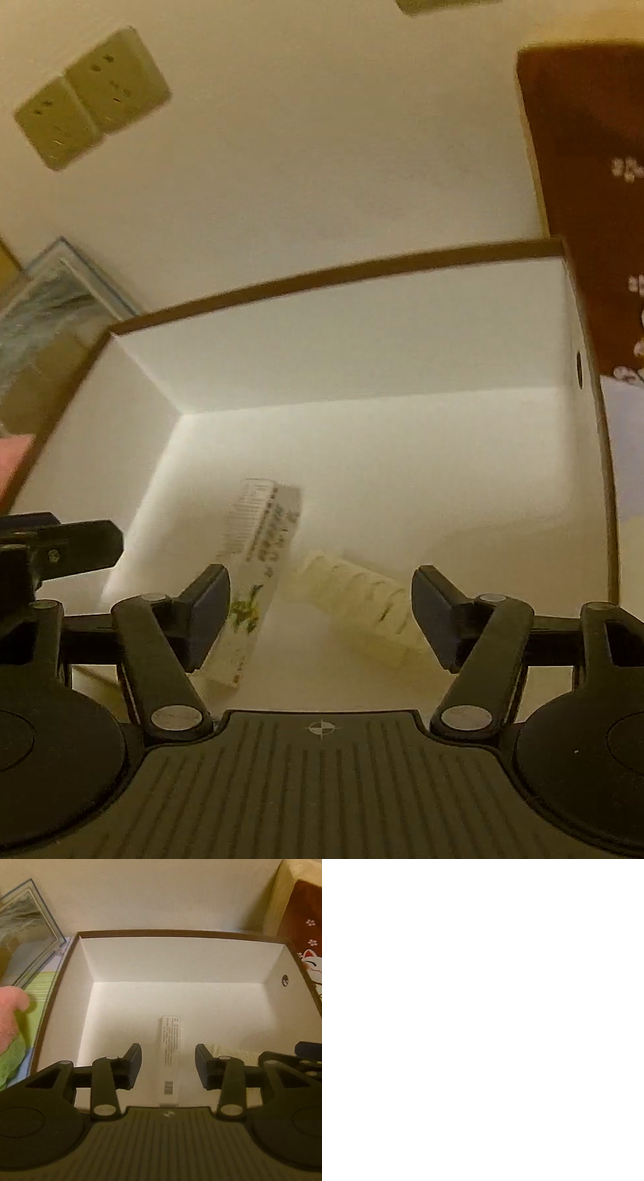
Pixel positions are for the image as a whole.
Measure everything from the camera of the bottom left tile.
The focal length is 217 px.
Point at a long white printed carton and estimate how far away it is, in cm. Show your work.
Pixel: (170, 1058)
Edges: (158, 1061), (179, 1061)
Span in the image = 179 - 158 = 21 px
True span ≈ 2.6 cm
Depth = focal length * true span / span in the image = 217 * 2.6 / 21 = 26.9 cm
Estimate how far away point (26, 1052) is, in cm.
29.1
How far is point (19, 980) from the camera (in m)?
0.35
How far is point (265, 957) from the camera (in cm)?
34.4
